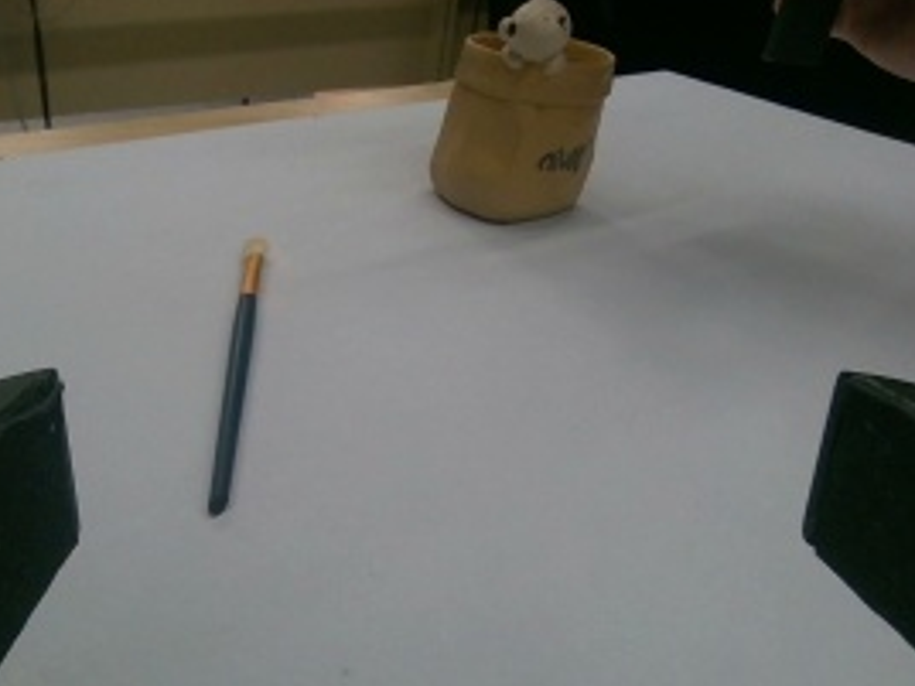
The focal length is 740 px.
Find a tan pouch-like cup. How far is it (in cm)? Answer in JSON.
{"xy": [520, 121], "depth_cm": 34.5}
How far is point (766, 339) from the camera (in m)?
0.31
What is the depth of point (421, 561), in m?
0.20
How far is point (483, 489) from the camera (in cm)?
22.0
